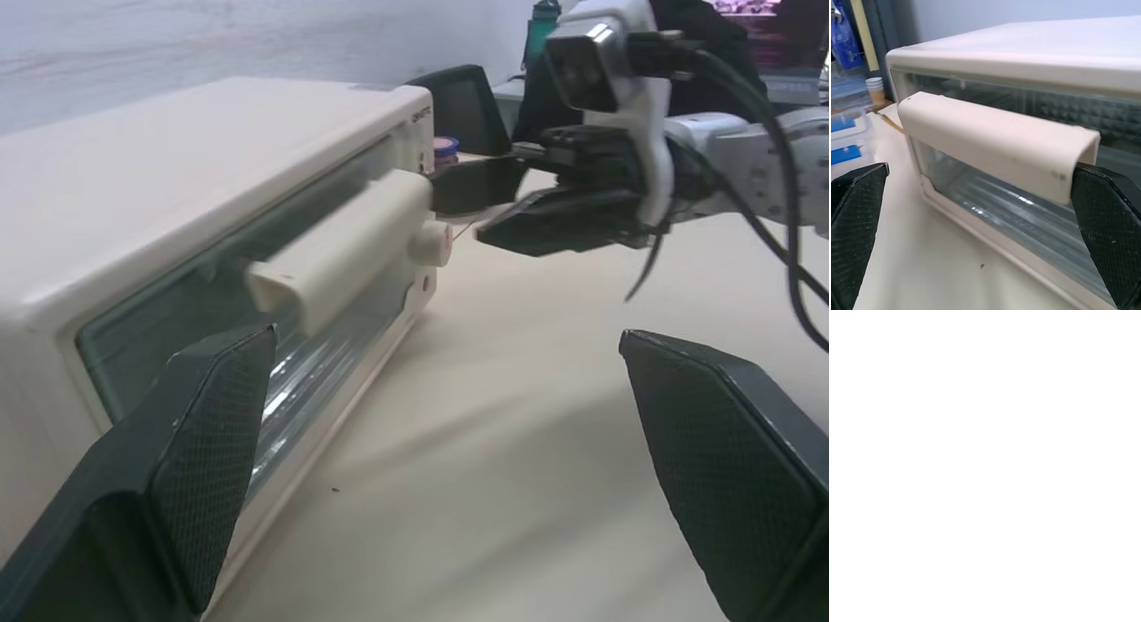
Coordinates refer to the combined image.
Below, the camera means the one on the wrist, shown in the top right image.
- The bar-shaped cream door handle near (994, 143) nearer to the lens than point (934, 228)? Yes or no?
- yes
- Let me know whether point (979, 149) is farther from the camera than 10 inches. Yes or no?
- no
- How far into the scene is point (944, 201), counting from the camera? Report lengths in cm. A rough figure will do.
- around 27 centimetres
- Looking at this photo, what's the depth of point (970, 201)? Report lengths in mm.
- around 267 millimetres
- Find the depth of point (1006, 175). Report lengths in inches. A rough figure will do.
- around 5 inches
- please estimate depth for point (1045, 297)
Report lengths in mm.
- around 220 millimetres
